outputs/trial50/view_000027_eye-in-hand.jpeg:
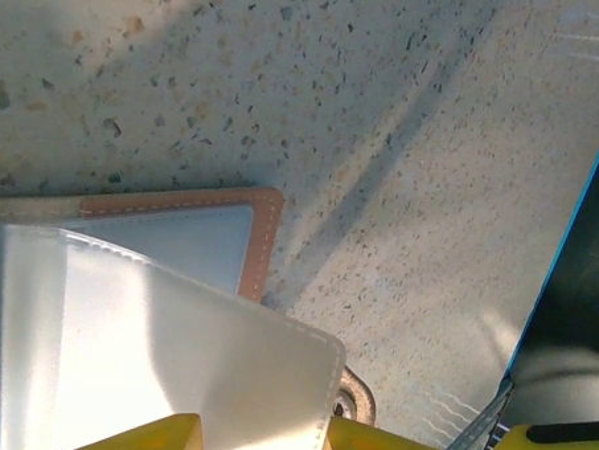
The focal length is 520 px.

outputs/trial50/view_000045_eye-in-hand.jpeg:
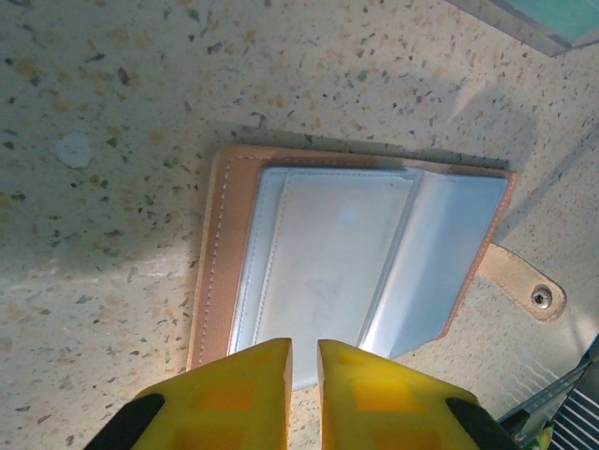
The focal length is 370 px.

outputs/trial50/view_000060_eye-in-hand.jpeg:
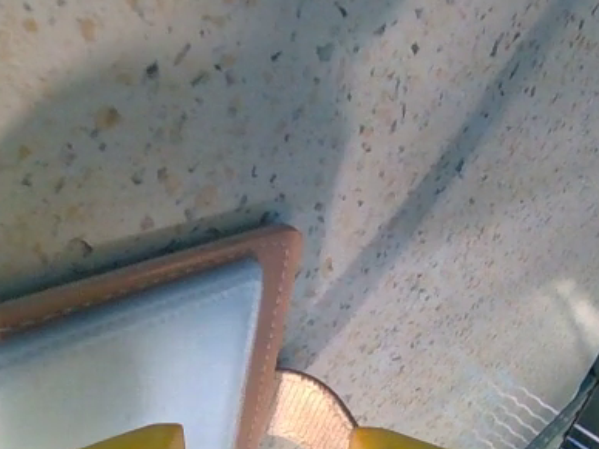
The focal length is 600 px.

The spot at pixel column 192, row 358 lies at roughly 10 centimetres from the camera.
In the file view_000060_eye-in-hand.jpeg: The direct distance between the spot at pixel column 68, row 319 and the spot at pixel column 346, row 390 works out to 12 centimetres.
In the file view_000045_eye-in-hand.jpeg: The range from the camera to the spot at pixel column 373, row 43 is 11 centimetres.
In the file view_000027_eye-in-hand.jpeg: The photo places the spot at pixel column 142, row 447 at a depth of 7 centimetres.
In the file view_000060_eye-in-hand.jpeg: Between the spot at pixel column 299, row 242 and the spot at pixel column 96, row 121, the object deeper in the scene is the spot at pixel column 299, row 242.
